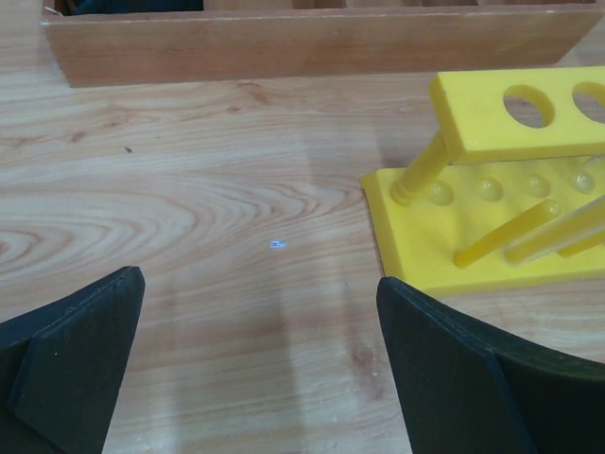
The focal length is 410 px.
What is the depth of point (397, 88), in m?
0.281
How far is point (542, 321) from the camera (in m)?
0.226
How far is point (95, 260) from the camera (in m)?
0.217
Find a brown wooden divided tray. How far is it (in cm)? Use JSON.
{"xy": [250, 38], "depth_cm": 24.0}
